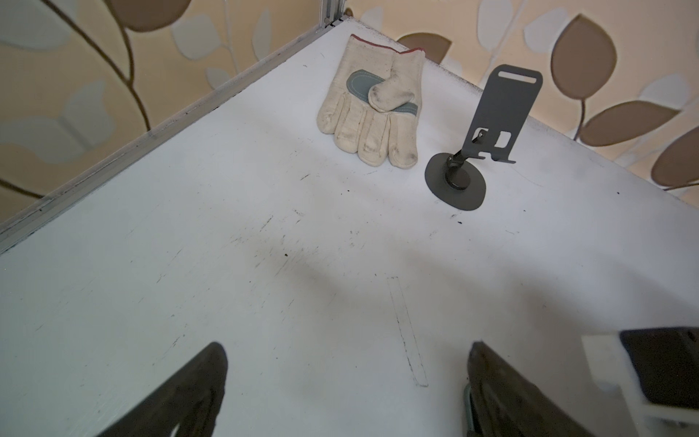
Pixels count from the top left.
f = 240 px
**Question:** Tell me by how much the surface at column 439, row 190 is farther from the camera than the surface at column 445, row 312. [cm] No need to be exact.
**Answer:** Approx. 7 centimetres

**Question:** How far apart are the surface at column 445, row 312 and the surface at column 401, row 306 in real space, point to point (cm)? No need to be exact.
**Answer:** Approx. 4 centimetres

**Question:** What's the camera's distance to the surface at column 303, row 20 (cm)? No need to be exact.
**Answer:** Approx. 46 centimetres

